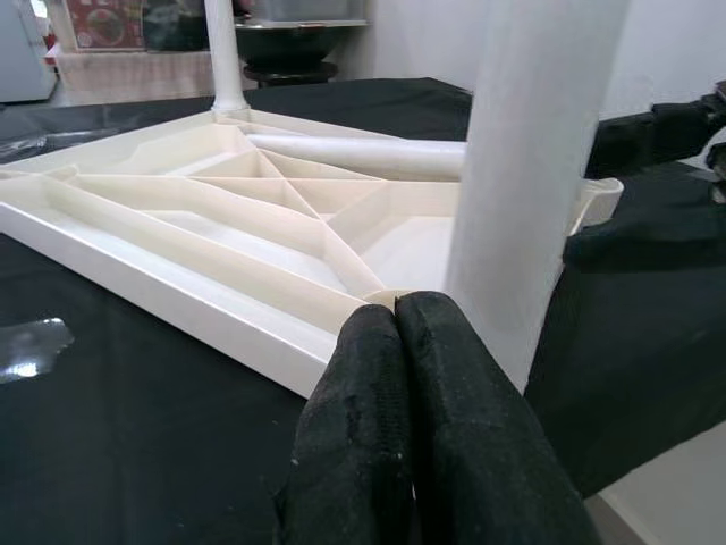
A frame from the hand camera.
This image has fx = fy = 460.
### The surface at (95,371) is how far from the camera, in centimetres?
24.5

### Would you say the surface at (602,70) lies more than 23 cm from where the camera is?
nope

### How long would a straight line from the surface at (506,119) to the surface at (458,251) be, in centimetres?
4.5

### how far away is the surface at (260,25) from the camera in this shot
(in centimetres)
100.8

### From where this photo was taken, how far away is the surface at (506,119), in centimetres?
13.4

